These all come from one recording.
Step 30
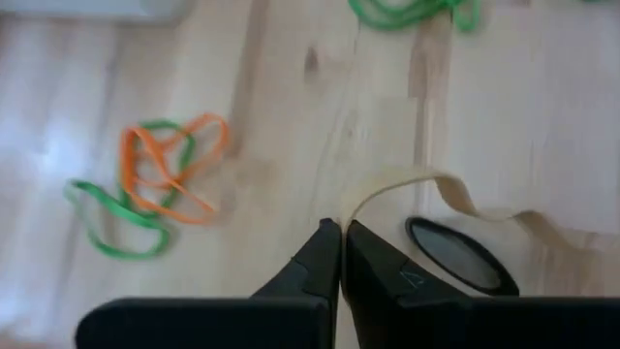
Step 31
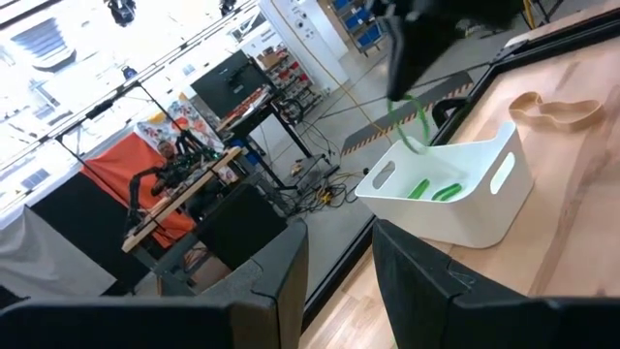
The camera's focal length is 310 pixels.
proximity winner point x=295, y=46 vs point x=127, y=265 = point x=127, y=265
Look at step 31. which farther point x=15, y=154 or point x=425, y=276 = point x=15, y=154
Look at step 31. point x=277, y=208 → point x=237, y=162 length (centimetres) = 61.4
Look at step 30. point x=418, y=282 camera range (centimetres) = 6.3
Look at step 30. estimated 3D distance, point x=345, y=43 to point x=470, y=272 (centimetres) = 15.2
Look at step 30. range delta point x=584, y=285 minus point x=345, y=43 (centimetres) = -4.2
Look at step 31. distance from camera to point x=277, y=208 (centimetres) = 313.8
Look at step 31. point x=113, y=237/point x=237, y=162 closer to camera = point x=237, y=162
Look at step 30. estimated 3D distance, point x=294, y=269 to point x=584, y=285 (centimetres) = 16.8
